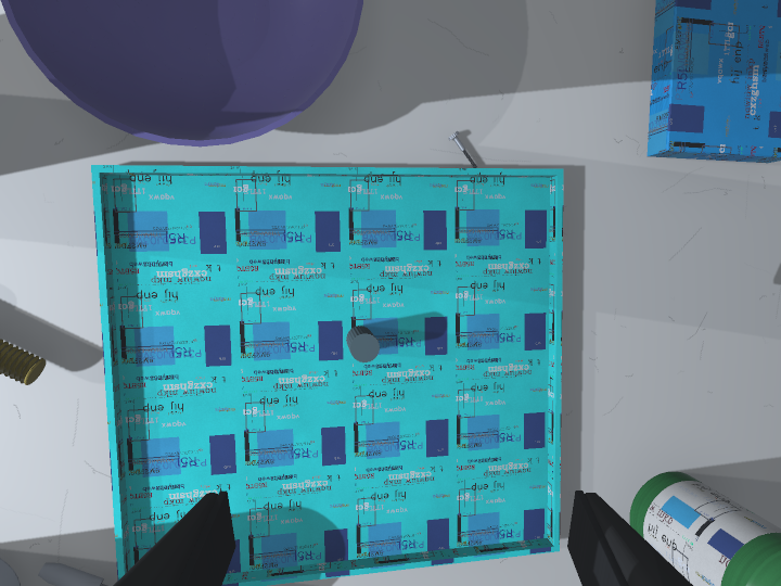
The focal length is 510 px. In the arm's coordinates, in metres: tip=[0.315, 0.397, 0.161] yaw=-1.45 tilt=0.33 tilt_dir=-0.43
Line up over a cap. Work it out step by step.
Cap: at (362, 344)
Spot straight below the gripper: (345, 356)
Offset right in the picture: about 0.008 m
Offset up in the picture: about 0.012 m
Picture right, in the arm's axes = (cos(yaw), sin(yaw)) = (cos(-1.45), sin(-1.45)) = (0.121, -0.993)
Picture up, in the arm's axes = (-sin(yaw), cos(yaw)) = (0.993, 0.121)
Move = offset right * picture right + offset up * picture up = 0.008 * (0.121, -0.993) + 0.012 * (0.993, 0.121) = (0.013, -0.006) m
Goal = tip + move = (0.315, 0.397) + (0.013, -0.006) = (0.328, 0.391) m
Distance to move = sqrt(0.013^2 + (-0.006)^2) = 0.014 m
Lined up before the move (within 0.02 m)? 0.014 < 0.02, so yes
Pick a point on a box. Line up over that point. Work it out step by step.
Box: at (716, 80)
Spot straight below the gripper: (345, 356)
Offset right in the picture: about 0.234 m
Offset up in the picture: about 0.168 m
Picture right, in the arm's axes = (cos(yaw), sin(yaw)) = (cos(-1.45), sin(-1.45)) = (0.121, -0.993)
Picture up, in the arm's axes = (-sin(yaw), cos(yaw)) = (0.993, 0.121)
Move = offset right * picture right + offset up * picture up = 0.234 * (0.121, -0.993) + 0.168 * (0.993, 0.121) = (0.195, -0.212) m
Goal = tip + move = (0.315, 0.397) + (0.195, -0.212) = (0.510, 0.185) m
Distance to move = sqrt(0.195^2 + (-0.212)^2) = 0.288 m
Lined up before the move (within 0.02 m)? 0.288 >= 0.02, so no
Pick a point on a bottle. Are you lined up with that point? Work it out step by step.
Bottle: at (706, 533)
Spot straight below the gripper: (345, 356)
Offset right in the picture: about 0.205 m
Offset up in the picture: about -0.102 m
Picture right, in the arm's axes = (cos(yaw), sin(yaw)) = (cos(-1.45), sin(-1.45)) = (0.121, -0.993)
Picture up, in the arm's axes = (-sin(yaw), cos(yaw)) = (0.993, 0.121)
Move = offset right * picture right + offset up * picture up = 0.205 * (0.121, -0.993) + (-0.102) * (0.993, 0.121) = (-0.076, -0.216) m
Goal = tip + move = (0.315, 0.397) + (-0.076, -0.216) = (0.239, 0.181) m
Distance to move = sqrt((-0.076)^2 + (-0.216)^2) = 0.229 m
Lined up (within 0.02 m)? 0.229 >= 0.02, so no
